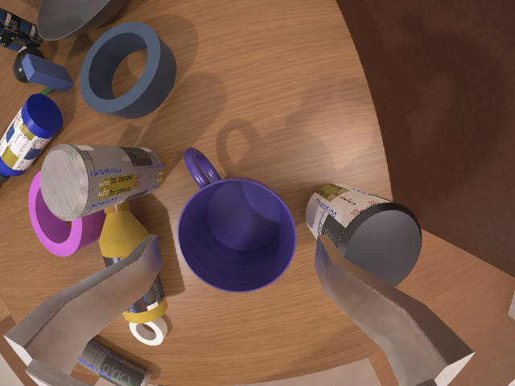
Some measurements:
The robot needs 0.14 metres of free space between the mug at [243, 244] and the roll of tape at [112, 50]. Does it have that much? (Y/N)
N
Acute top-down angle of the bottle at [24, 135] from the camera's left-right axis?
around 30 deg
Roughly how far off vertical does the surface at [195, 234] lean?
around 4 deg
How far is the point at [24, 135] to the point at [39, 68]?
around 0.08 metres
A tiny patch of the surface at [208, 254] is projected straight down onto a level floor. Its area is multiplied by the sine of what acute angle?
around 4 deg
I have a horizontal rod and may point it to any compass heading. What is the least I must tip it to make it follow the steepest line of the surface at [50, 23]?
around 58 deg
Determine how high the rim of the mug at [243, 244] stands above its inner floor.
around 0.08 metres
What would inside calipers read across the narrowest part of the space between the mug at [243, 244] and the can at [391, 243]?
around 0.02 metres
